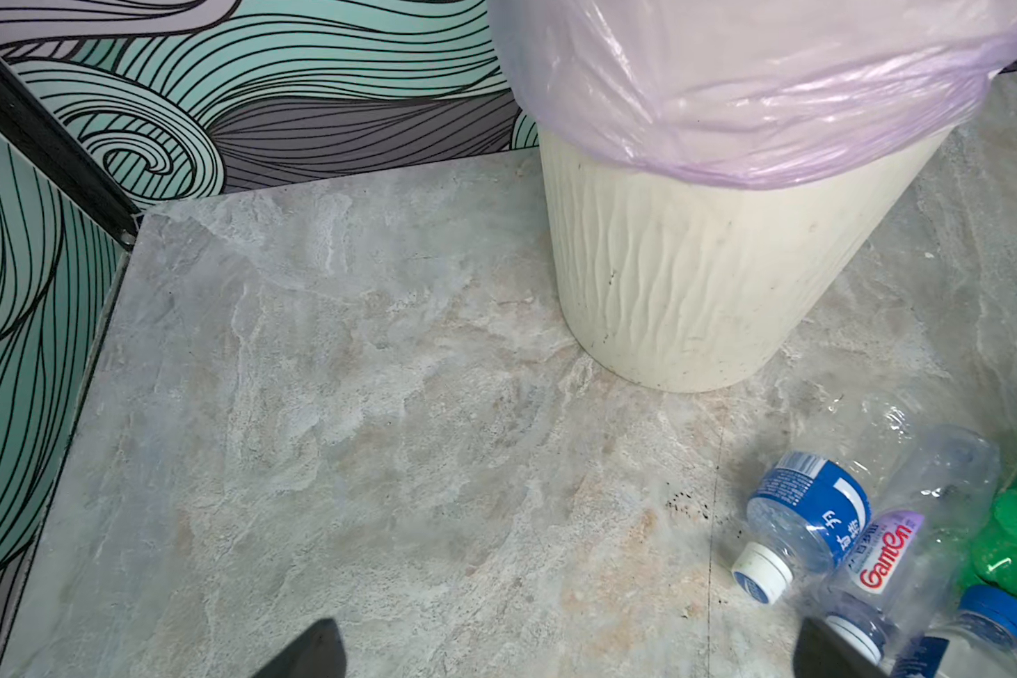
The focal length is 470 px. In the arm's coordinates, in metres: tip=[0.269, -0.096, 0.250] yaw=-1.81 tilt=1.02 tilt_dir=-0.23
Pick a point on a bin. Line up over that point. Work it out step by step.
Bin: pixel (706, 249)
Spot straight below the gripper: (569, 670)
Offset right in the picture ≈ 0.075 m
Offset up in the picture ≈ 0.176 m
Picture right, in the arm's axes = (cos(yaw), sin(yaw)) = (cos(-1.81), sin(-1.81)) = (-0.237, -0.972)
Picture up, in the arm's axes = (-sin(yaw), cos(yaw)) = (0.972, -0.237)
Move = offset right · picture right + offset up · picture up = 0.075 · (-0.237, -0.972) + 0.176 · (0.972, -0.237) = (0.153, -0.115) m
New position = tip + move = (0.269, -0.096) + (0.153, -0.115) = (0.422, -0.211) m
Length of the move = √(0.153² + (-0.115)²) = 0.191 m
Lined up before moving (within 0.02 m)? 0.191 ≥ 0.02, so no
